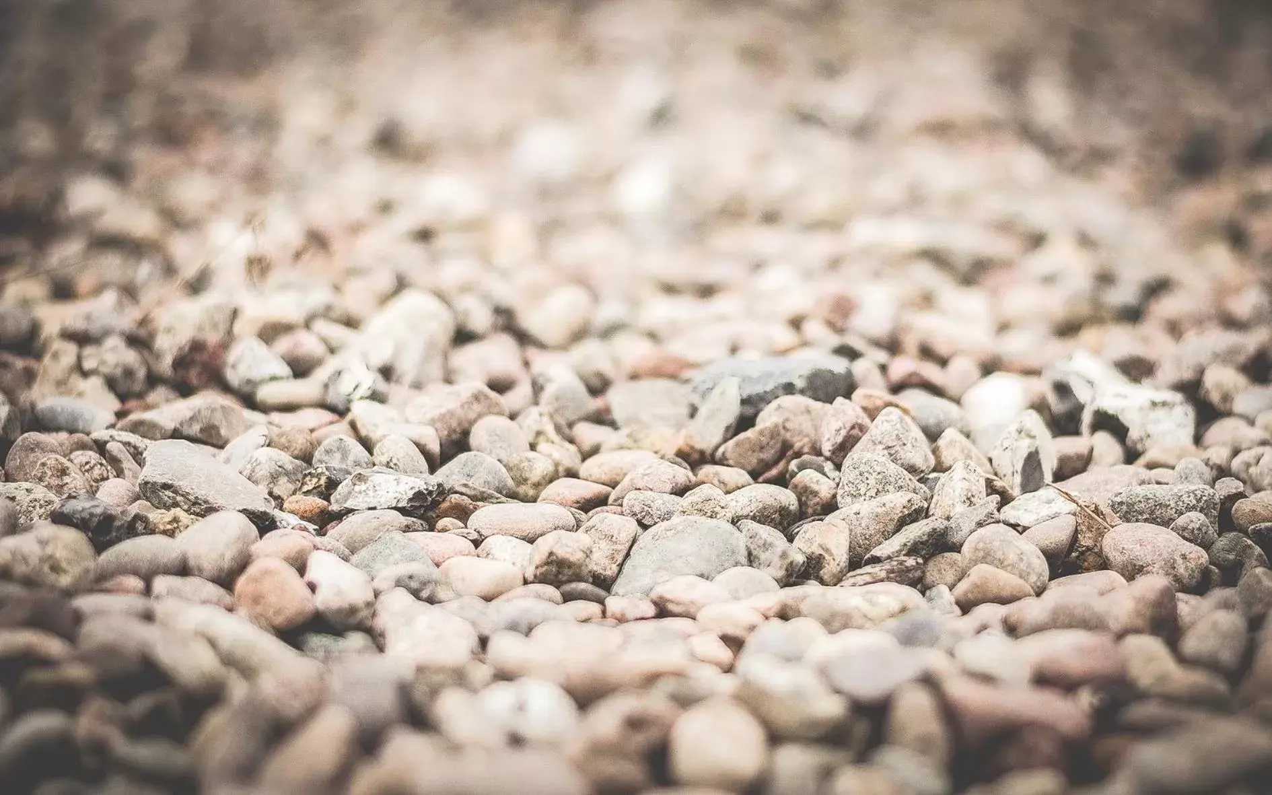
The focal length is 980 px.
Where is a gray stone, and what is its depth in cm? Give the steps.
Pixel: (776, 379)
Opposite edges: (690, 383), (851, 377)
Size in pixels = √((851 − 690)² + (383 − 377)²) = 161 px
Real size ≈ 6.0 cm
Depth = focal length × real size ÷ size in pixels = 980 × 6.0 ÷ 161 = 36.5 cm
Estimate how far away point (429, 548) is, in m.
0.30
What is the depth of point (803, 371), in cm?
36.0
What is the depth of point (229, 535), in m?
0.28
